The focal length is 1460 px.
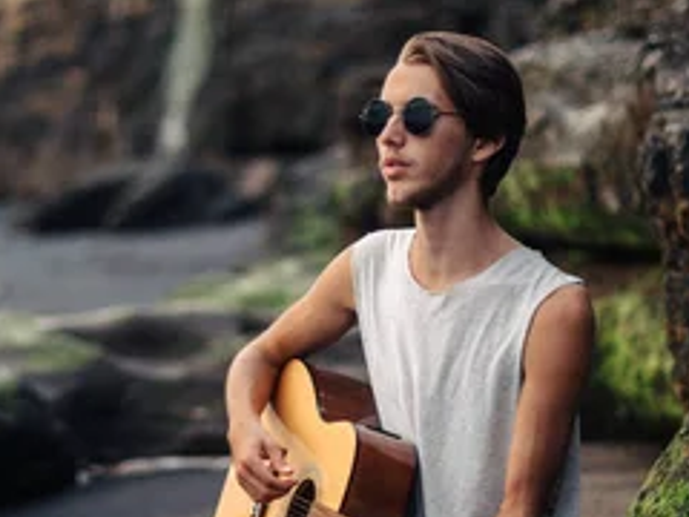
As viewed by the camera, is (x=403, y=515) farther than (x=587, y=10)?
No

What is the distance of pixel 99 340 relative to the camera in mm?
9032

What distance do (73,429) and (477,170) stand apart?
558cm

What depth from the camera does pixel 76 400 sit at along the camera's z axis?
806cm

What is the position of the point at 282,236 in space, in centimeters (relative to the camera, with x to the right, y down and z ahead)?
(-69, -24, 1614)

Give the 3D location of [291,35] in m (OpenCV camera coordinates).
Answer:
(-0.97, -4.01, 26.37)

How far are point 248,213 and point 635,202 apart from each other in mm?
15442

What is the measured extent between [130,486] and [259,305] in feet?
9.71

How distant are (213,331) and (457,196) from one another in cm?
673

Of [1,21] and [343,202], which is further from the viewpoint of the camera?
[1,21]

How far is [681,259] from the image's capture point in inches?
184

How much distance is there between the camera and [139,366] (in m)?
8.66

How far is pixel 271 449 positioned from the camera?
2791mm

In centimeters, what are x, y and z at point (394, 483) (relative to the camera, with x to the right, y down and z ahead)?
(9, 40, 261)

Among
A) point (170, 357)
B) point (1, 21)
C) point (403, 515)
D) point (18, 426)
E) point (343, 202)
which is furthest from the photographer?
point (1, 21)

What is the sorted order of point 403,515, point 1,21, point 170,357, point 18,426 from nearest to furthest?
point 403,515 → point 18,426 → point 170,357 → point 1,21

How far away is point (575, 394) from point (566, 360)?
0.22 feet

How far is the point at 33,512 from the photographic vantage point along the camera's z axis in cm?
693

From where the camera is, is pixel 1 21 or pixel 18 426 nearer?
pixel 18 426

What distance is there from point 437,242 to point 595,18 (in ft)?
21.5

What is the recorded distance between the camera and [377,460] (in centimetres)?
261

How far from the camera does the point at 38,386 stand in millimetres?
7961

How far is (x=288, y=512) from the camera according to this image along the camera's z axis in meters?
2.73
